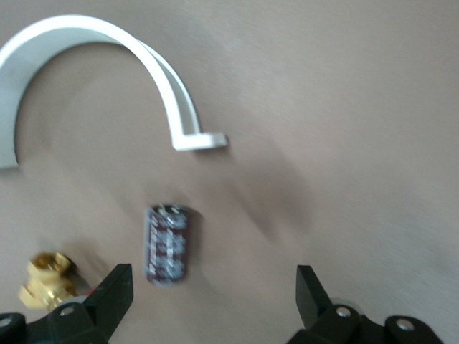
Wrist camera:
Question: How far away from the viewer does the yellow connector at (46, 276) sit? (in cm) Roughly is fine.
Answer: The estimated depth of the yellow connector at (46, 276) from the camera is 20 cm.

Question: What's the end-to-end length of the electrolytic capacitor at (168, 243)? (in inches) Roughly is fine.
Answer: At its longest, the electrolytic capacitor at (168, 243) measures roughly 2 in.

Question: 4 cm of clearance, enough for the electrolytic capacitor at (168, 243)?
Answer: Yep.

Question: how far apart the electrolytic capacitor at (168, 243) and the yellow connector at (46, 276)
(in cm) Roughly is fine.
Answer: Measured point to point, the electrolytic capacitor at (168, 243) and the yellow connector at (46, 276) are 11 cm apart.

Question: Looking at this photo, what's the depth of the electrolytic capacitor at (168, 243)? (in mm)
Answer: The range from the camera to the electrolytic capacitor at (168, 243) is 172 mm.

